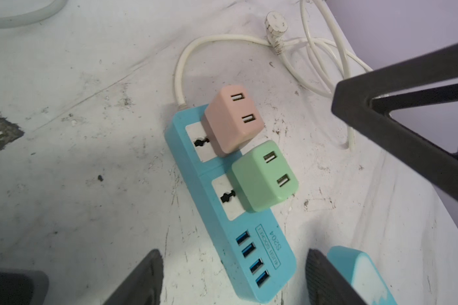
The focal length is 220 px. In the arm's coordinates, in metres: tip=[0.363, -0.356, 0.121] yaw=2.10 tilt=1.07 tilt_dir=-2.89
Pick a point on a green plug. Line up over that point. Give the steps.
Green plug: pixel (261, 177)
Where the gripper would land: (176, 271)
Gap right in the image ≈ 0.034 m
Gap up in the image ≈ 0.052 m
Image right, in the arm's axes = (cos(yaw), sin(yaw)) = (cos(2.10), sin(2.10)) = (-0.505, 0.863)
Image up, in the arm's axes = (-sin(yaw), cos(yaw)) = (-0.863, -0.505)
Move = gap right × image right + gap up × image up = 0.034 × (-0.505, 0.863) + 0.052 × (-0.863, -0.505) = (-0.062, 0.003) m
Target = tip + move = (0.363, -0.356) + (-0.062, 0.003) = (0.301, -0.353) m
Length of the move = √((-0.062)² + 0.003²) = 0.062 m
Already lined up (within 0.02 m)? 0.062 ≥ 0.02, so no
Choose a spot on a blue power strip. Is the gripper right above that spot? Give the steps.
Blue power strip: pixel (248, 239)
Where the gripper would land: (176, 271)
Gap right in the image ≈ 0.047 m
Gap up in the image ≈ 0.020 m
Image right, in the arm's axes = (cos(yaw), sin(yaw)) = (cos(2.10), sin(2.10)) = (-0.505, 0.863)
Image up, in the arm's axes = (-sin(yaw), cos(yaw)) = (-0.863, -0.505)
Move = gap right × image right + gap up × image up = 0.047 × (-0.505, 0.863) + 0.020 × (-0.863, -0.505) = (-0.041, 0.030) m
Target = tip + move = (0.363, -0.356) + (-0.041, 0.030) = (0.322, -0.326) m
Length of the move = √((-0.041)² + 0.030²) = 0.051 m
Lined up (within 0.02 m)? 0.051 ≥ 0.02, so no
